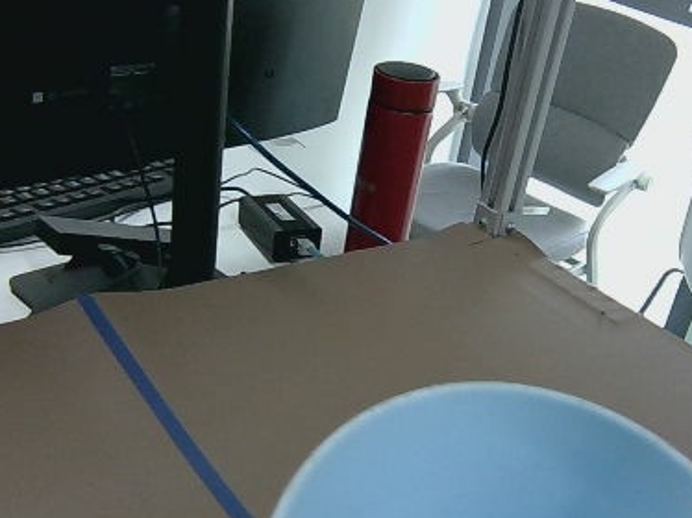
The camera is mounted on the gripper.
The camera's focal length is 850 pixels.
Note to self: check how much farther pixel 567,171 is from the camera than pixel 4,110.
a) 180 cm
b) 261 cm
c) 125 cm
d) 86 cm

c)

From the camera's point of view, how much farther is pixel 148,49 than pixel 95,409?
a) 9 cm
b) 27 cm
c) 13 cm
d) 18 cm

d)

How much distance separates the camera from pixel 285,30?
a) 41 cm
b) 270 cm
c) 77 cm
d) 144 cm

c)

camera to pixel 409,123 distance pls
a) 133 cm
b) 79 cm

b)

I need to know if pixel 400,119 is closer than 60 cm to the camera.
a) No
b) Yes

a)

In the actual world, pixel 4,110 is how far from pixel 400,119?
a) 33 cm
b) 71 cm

a)

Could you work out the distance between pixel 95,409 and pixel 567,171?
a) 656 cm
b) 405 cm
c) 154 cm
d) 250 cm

c)

